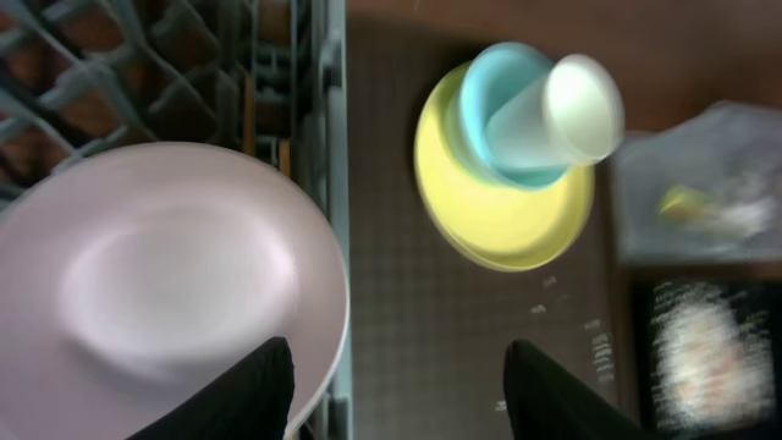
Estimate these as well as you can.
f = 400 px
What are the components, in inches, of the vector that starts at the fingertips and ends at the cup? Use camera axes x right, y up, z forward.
4.5, 3.9, 7.2
